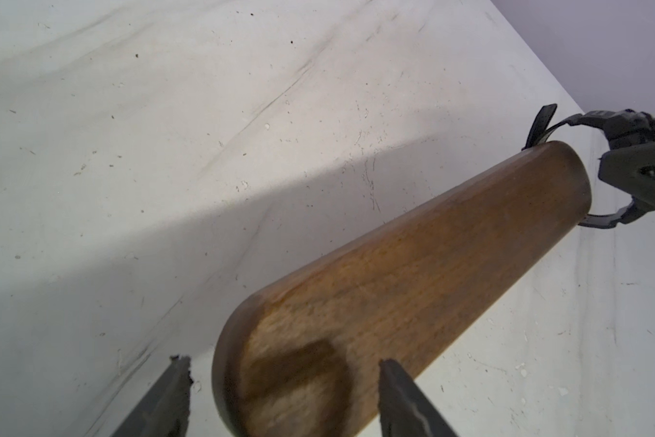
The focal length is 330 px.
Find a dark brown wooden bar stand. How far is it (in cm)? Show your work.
Pixel: (410, 269)
Edges: (353, 241), (451, 343)
Size in pixels = √((451 - 353)² + (343 - 241)²) = 141 px
Real size ≈ 5.2 cm
Depth = focal length × real size / size in pixels = 330 × 5.2 / 141 = 12.2 cm
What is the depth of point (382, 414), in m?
0.094
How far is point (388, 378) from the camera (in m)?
0.087
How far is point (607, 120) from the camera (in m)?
0.197
